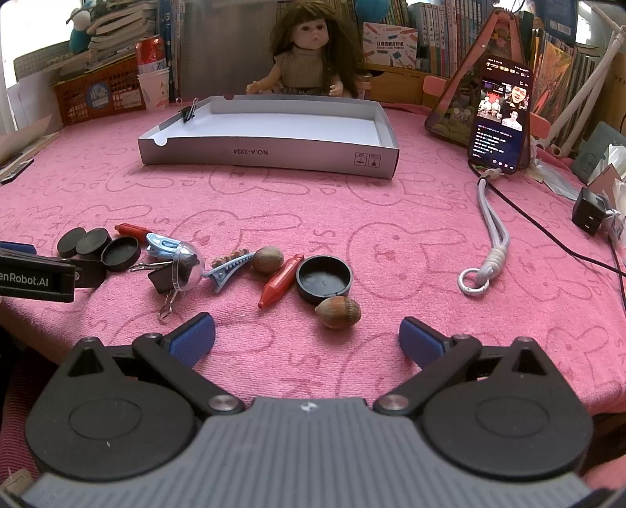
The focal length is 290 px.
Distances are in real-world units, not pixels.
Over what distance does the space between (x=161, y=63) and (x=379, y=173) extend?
545 millimetres

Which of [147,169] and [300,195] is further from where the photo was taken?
[147,169]

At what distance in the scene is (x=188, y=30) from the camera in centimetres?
48.9

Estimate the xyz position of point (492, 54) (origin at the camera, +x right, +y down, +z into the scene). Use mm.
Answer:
(265, -284, 289)

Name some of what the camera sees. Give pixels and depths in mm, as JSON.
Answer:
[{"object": "shallow grey cardboard tray", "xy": [270, 154], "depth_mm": 290}, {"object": "brown hazelnut", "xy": [339, 312], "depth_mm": 149}]

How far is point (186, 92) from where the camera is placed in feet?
1.864

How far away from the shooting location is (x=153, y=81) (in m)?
0.492

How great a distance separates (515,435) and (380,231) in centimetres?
19.8

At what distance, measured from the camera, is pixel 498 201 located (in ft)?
0.915

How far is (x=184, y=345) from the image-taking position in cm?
9.9

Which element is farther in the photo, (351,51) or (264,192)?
(351,51)

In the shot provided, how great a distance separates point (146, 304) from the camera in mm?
163

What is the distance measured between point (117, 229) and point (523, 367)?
27.2cm

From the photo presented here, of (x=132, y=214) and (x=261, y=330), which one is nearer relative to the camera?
(x=261, y=330)

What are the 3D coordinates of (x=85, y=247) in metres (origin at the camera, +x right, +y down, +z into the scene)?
(-0.181, -0.002, 0.184)

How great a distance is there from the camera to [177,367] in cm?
6.8

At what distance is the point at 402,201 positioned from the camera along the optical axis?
264 mm

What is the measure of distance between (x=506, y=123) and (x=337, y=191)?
274 mm
